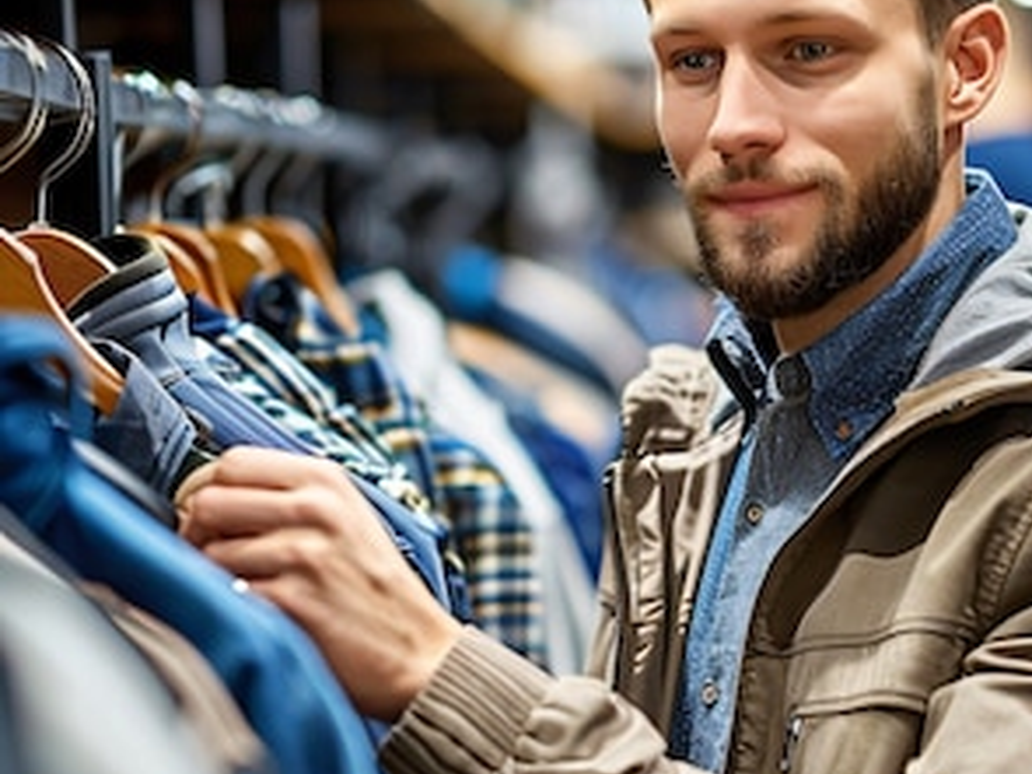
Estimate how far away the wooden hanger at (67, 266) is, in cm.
160.5
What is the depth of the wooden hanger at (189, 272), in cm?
211.1
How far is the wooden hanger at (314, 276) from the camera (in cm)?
247.5
